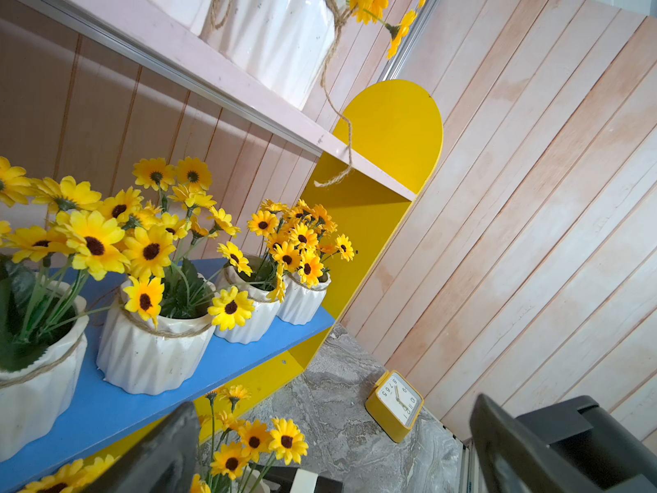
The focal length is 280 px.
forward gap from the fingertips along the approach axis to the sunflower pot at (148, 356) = 0.11 m
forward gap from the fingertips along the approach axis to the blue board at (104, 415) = 0.08 m
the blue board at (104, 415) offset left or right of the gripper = left: 0.19 m
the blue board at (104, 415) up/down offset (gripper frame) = down: 0.12 m
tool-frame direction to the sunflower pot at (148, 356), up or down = down
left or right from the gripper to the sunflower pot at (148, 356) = left
